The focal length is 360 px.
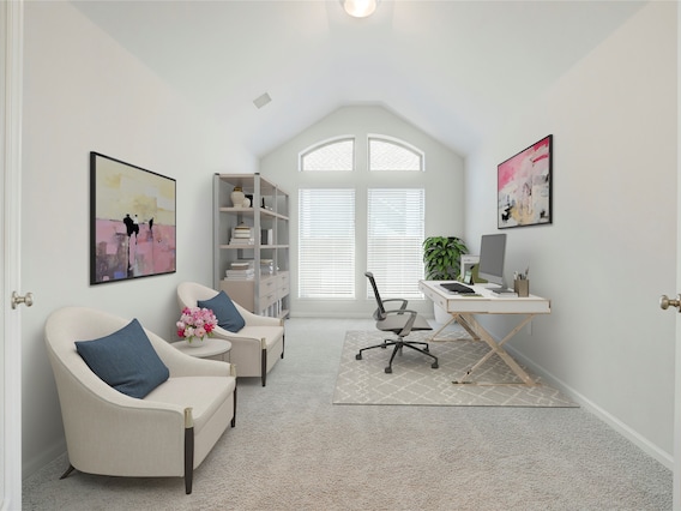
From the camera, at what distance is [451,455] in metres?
2.05

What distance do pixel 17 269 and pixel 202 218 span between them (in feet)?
8.57

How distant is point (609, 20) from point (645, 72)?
477 millimetres

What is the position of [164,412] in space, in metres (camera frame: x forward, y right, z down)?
(1.72, -0.83, 0.74)

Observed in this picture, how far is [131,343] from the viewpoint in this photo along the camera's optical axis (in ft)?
6.85

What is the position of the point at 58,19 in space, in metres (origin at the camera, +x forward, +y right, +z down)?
(2.07, -1.60, -1.34)

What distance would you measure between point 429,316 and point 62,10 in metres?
5.49

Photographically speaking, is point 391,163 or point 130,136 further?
point 391,163

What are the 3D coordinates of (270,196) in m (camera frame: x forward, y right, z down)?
(5.85, -1.14, -0.97)

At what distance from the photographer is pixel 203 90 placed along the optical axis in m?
3.54

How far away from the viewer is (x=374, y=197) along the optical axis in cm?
602

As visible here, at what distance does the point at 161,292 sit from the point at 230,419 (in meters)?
1.44

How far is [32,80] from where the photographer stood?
6.31 feet

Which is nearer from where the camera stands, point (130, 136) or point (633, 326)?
point (633, 326)

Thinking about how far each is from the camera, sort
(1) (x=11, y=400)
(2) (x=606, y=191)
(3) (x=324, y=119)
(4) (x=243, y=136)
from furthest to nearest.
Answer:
(3) (x=324, y=119)
(4) (x=243, y=136)
(2) (x=606, y=191)
(1) (x=11, y=400)

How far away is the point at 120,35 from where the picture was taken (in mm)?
2518

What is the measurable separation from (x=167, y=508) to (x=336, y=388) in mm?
1596

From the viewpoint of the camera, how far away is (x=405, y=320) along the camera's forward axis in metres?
3.77

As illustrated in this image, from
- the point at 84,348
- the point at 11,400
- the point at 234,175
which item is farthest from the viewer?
the point at 234,175

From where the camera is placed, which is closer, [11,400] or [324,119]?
[11,400]

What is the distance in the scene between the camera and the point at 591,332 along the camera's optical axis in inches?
100

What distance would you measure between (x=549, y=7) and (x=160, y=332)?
12.8 feet

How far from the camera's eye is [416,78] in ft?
14.0
